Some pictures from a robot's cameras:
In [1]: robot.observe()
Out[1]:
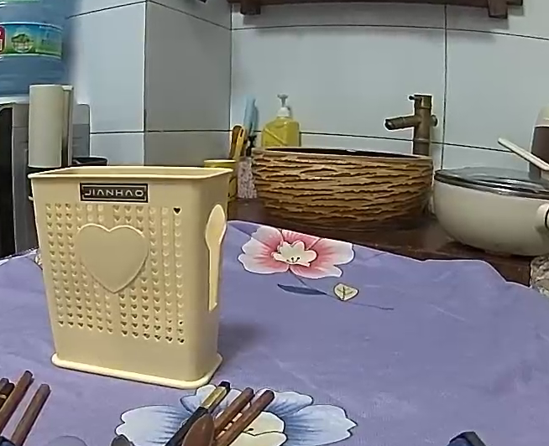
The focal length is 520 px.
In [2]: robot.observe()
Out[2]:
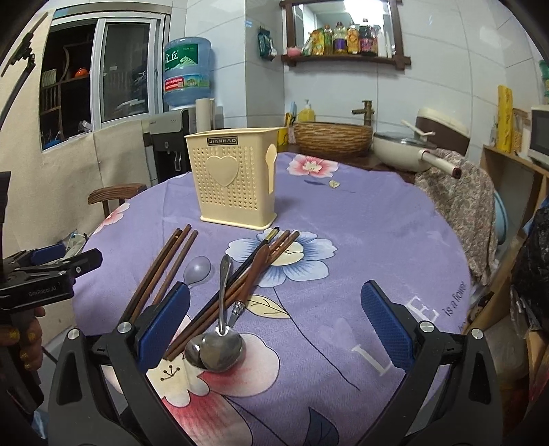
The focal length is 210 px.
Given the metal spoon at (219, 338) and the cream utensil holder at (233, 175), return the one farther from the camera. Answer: I'd go with the cream utensil holder.
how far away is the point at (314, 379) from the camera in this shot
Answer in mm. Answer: Looks like 126 millimetres.
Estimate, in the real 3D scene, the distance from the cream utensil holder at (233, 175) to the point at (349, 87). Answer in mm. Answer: It's about 1098 millimetres.
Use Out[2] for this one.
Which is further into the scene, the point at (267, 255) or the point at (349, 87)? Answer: The point at (349, 87), it's more distant.
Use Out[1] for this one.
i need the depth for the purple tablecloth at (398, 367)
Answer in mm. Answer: Approximately 396 millimetres.
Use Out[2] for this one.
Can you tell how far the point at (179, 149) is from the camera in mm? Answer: About 909 millimetres from the camera.
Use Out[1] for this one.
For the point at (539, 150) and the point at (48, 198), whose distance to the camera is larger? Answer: Looks like the point at (539, 150).
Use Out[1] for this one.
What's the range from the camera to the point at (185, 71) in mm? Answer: Around 1226 millimetres.
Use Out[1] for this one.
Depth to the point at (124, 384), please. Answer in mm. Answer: It's about 359 millimetres away.
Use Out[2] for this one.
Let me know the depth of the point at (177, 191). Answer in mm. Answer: The point at (177, 191) sits about 515 millimetres away.
